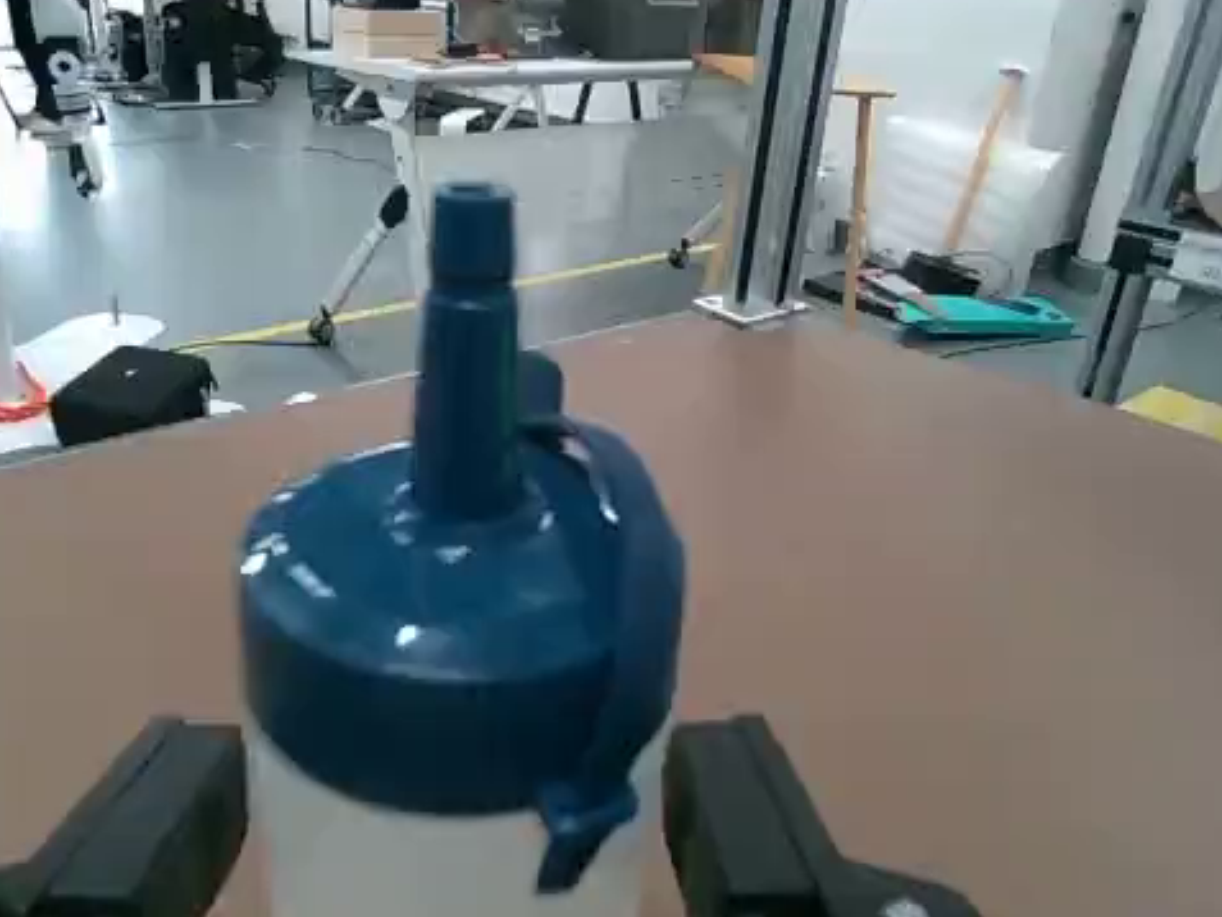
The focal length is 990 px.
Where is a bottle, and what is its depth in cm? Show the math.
Position in the image: (462, 598)
Endpoints: (242, 605), (680, 605)
Size in the image = 680 - 242 = 438 px
Actual size ≈ 4.7 cm
Depth = focal length * actual size / size in the image = 990 * 4.7 / 438 = 10.6 cm
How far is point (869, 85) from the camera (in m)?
2.497
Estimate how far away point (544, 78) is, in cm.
217.6
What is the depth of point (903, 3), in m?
3.357
